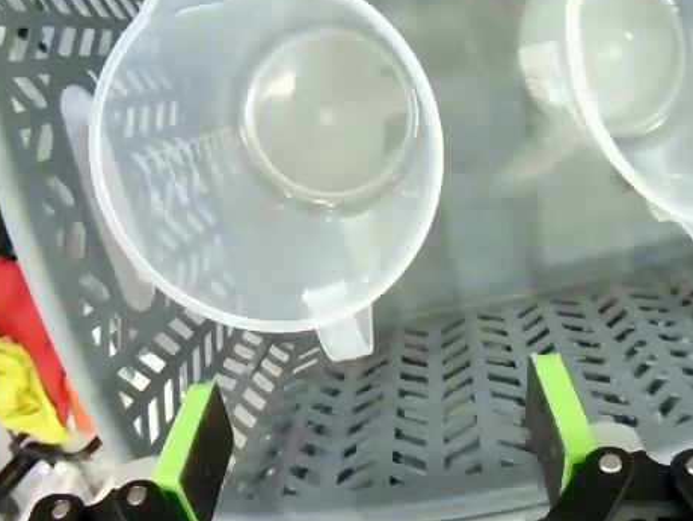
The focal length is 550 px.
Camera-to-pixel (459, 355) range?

22.6 centimeters

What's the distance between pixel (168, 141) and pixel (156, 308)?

6.4 centimeters

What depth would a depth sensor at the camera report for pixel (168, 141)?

18.3 centimeters

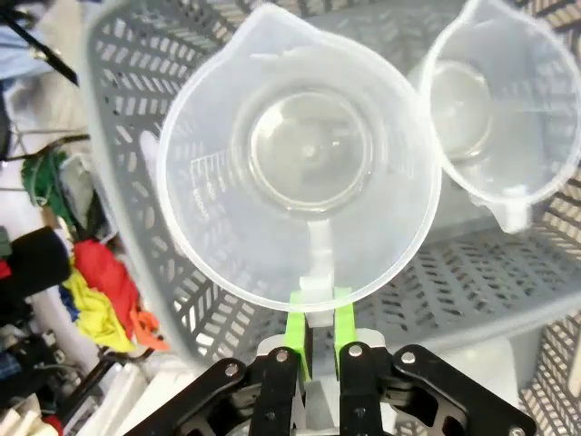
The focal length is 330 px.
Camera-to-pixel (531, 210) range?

23.6 centimeters

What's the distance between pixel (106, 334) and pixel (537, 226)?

146.1 centimeters

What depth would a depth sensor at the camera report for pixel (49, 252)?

97.4 centimeters

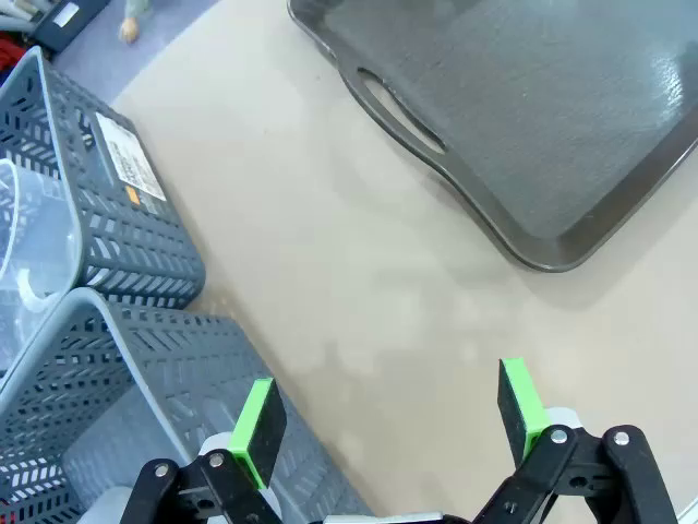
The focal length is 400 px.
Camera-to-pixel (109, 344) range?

20.3 centimeters

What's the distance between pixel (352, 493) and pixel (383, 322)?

11.6 centimeters

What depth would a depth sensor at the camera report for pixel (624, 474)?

6.9 centimeters

